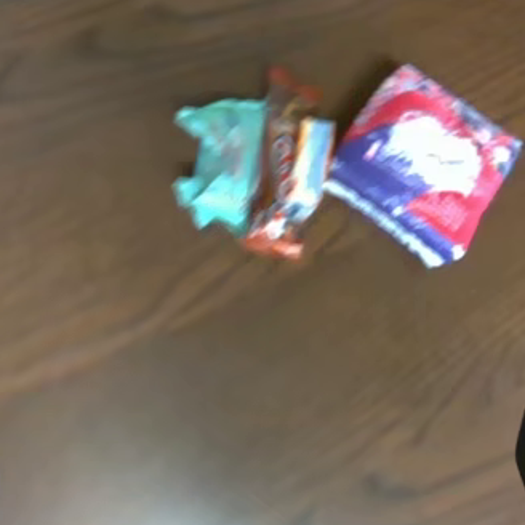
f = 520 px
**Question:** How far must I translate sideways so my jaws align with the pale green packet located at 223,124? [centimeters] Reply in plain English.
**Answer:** The side offset from the fingertips to the pale green packet located at 223,124 works out to 1.9 centimeters to the left.

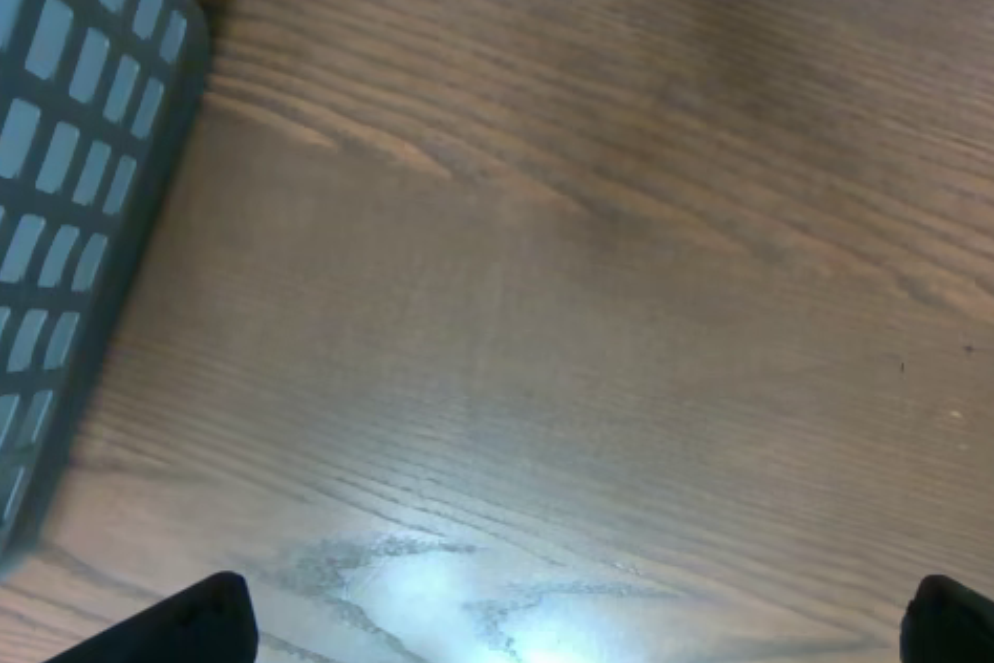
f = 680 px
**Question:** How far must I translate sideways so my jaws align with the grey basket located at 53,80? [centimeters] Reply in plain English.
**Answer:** The side offset from the fingertips to the grey basket located at 53,80 works out to 18.5 centimeters to the left.

